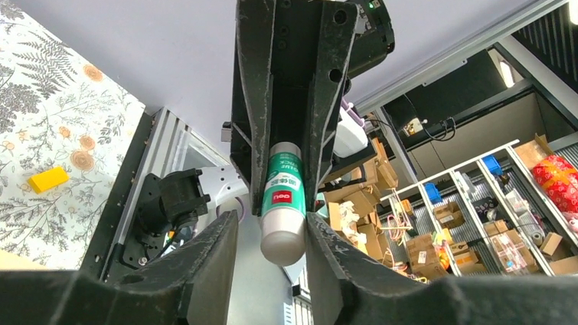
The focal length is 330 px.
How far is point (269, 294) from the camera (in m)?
0.810
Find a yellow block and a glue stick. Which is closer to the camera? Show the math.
Yellow block: pixel (52, 177), depth ≈ 49.5 cm
Glue stick: pixel (285, 204), depth ≈ 13.7 cm
Depths: 13.7 < 49.5
Closer to the camera: glue stick
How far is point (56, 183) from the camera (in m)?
0.496
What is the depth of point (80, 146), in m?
0.574
